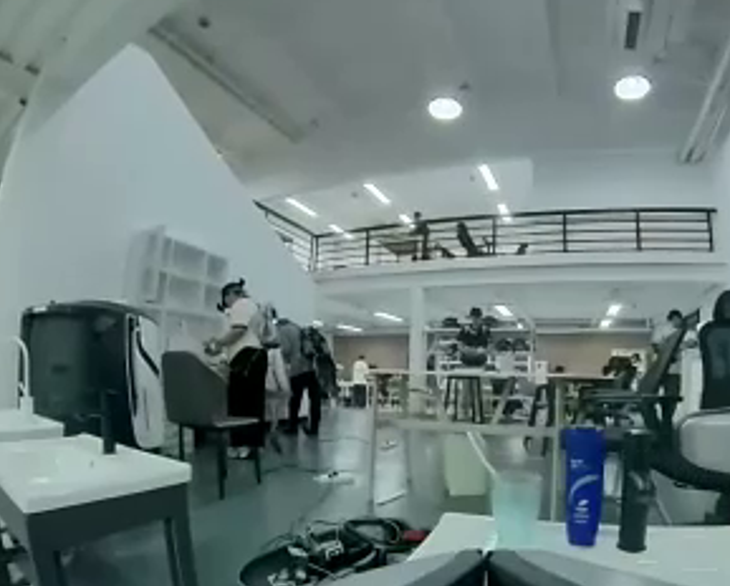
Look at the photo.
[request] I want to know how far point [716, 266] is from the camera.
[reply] 4.03 m
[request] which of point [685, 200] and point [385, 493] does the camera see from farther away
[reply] Point [685, 200]
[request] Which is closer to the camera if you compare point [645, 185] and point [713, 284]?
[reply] Point [713, 284]
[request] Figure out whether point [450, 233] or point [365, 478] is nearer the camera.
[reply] Point [365, 478]
